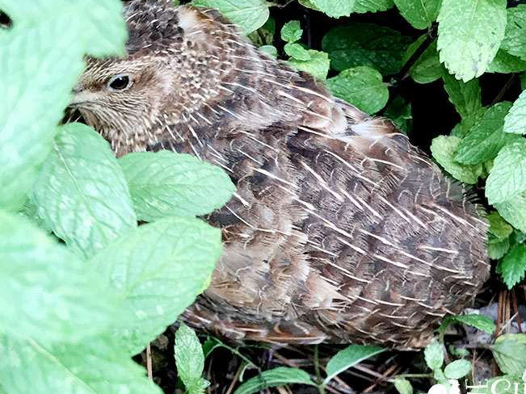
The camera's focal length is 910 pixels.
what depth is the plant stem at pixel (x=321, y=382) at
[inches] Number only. 14.6
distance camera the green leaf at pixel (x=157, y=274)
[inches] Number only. 8.3
